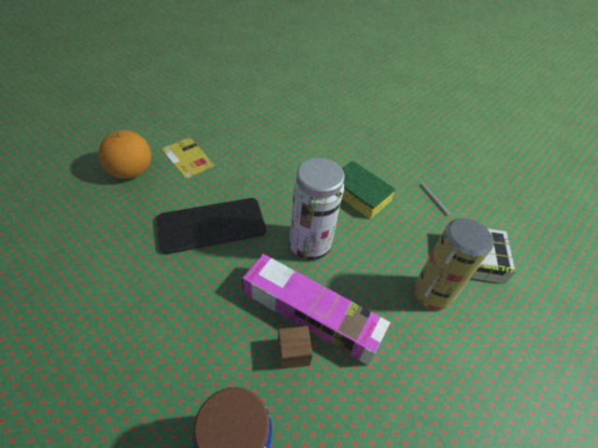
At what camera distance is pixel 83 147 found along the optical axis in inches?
27.08

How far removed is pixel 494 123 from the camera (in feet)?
2.649

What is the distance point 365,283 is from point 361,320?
8.6 cm

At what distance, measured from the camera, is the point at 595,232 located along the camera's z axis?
64.3cm

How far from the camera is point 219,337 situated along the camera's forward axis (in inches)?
19.48

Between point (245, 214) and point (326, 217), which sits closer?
point (326, 217)

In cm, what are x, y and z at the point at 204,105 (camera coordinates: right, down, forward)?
(-18.2, -22.7, 78.1)

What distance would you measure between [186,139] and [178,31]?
0.395 meters

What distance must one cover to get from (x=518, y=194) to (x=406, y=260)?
258mm

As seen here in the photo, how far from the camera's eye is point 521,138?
783 millimetres

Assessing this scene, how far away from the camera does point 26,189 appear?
2.035ft

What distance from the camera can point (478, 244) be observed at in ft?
1.446

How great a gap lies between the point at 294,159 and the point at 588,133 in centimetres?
59.5

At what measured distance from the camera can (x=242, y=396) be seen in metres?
0.364

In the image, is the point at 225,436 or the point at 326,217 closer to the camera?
the point at 225,436

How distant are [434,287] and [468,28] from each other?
33.88 inches

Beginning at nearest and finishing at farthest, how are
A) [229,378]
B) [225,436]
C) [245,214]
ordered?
[225,436] → [229,378] → [245,214]

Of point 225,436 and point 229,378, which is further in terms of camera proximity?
point 229,378

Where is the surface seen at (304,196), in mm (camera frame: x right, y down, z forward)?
(6, -32, 479)

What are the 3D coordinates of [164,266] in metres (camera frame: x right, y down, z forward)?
(-0.182, 0.058, 0.552)

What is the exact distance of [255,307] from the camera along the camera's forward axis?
1.715 ft

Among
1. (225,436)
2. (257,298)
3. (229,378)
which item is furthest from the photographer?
(257,298)

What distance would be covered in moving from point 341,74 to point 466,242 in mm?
569
